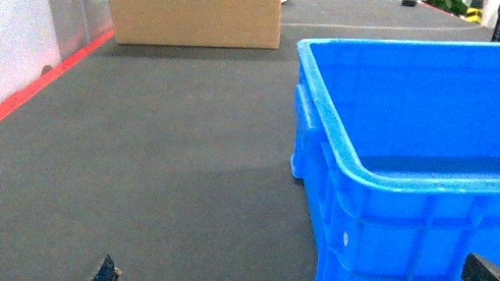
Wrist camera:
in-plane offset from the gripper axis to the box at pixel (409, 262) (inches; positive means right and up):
+4, -4
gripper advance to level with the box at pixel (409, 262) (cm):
12
